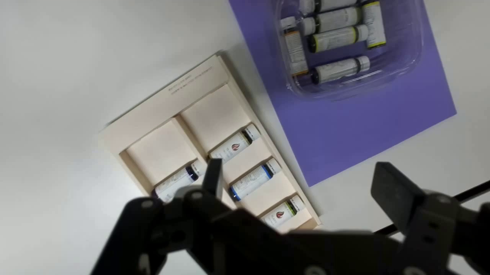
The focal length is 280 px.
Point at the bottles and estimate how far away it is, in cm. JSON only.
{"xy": [250, 183], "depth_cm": 39.1}
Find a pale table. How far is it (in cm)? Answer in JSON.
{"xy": [57, 76], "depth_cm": 36.7}
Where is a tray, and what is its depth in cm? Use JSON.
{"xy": [214, 118], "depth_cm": 39.3}
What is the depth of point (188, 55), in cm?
38.4
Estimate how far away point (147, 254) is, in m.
0.089
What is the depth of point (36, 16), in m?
0.354
